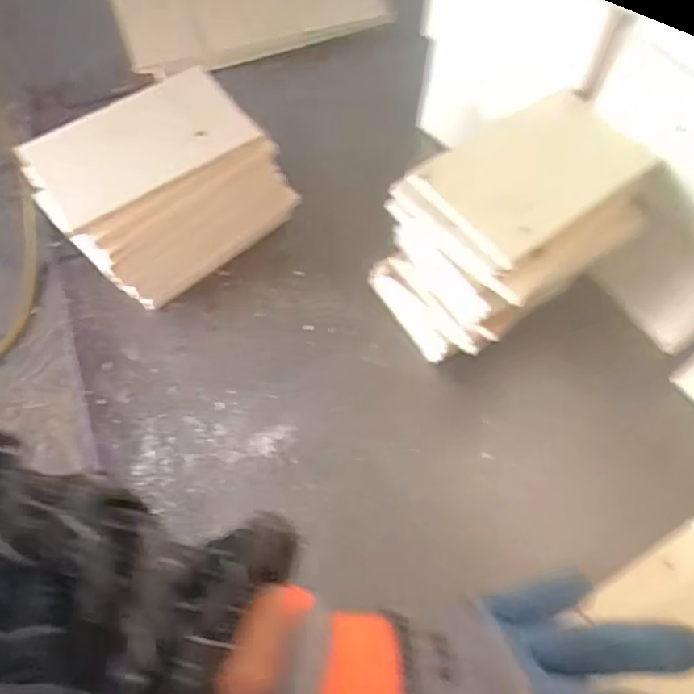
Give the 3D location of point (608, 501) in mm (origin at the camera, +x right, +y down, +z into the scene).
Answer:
(242, 143, 562)

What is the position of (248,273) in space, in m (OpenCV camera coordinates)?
(-0.107, -0.080, 0.657)

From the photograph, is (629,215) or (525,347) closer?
(629,215)

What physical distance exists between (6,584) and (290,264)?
18.26 inches

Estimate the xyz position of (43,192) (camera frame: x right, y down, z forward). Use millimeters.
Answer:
(-271, -138, 542)

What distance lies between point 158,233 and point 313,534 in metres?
0.297

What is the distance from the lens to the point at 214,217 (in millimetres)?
546

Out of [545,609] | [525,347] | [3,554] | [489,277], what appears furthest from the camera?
[525,347]

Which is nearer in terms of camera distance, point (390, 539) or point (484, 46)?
point (390, 539)

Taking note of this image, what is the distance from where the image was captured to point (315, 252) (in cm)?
67.8

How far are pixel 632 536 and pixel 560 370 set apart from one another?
6.57 inches

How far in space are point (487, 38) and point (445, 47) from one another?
0.072 metres

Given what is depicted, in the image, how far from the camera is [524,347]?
24.36 inches

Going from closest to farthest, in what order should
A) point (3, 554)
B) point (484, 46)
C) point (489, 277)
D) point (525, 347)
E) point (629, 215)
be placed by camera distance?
point (3, 554) → point (489, 277) → point (629, 215) → point (525, 347) → point (484, 46)

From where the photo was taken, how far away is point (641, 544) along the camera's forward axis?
0.542 metres

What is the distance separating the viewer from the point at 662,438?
1.915 ft

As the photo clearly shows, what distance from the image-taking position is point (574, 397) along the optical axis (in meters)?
0.605

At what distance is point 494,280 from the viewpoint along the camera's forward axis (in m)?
0.485

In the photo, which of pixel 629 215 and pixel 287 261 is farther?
pixel 287 261

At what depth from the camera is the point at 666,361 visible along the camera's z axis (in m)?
0.617

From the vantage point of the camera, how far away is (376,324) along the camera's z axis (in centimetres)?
62.2

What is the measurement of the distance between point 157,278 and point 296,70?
1.458 ft

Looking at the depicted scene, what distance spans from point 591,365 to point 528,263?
203mm
